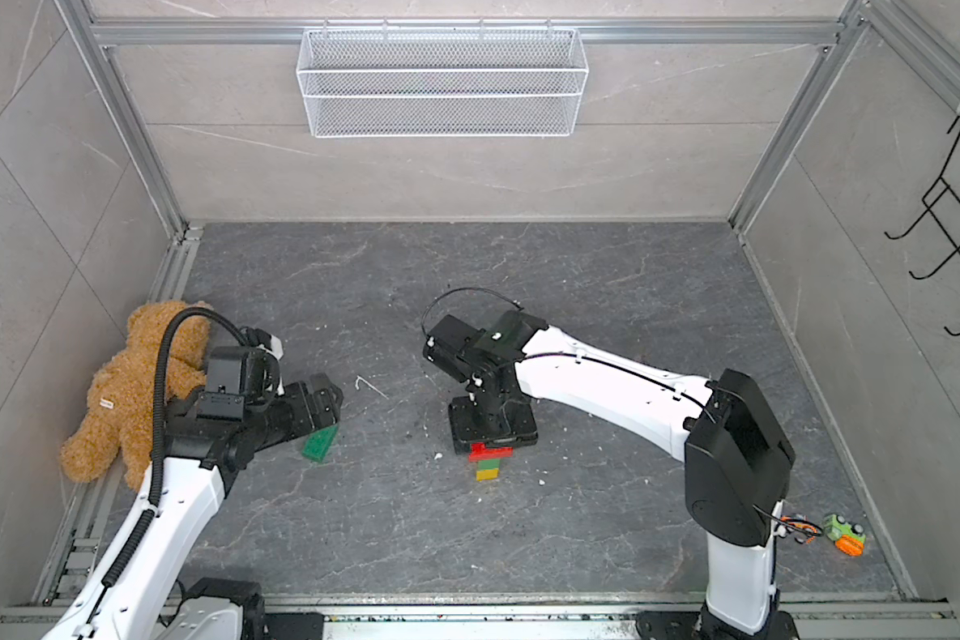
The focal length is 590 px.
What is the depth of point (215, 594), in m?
0.653
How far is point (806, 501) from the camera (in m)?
0.875
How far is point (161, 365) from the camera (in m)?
0.604
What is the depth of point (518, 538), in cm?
83.9
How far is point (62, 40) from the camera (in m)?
0.900
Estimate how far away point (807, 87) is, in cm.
101.9
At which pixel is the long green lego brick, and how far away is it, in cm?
(316, 444), 91.2 cm
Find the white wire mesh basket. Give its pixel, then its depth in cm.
(376, 89), 90.2 cm
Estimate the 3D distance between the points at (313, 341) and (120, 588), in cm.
62.3
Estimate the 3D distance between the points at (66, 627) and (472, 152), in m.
0.933
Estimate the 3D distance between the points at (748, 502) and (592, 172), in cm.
79.3
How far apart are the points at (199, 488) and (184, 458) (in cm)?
3.7
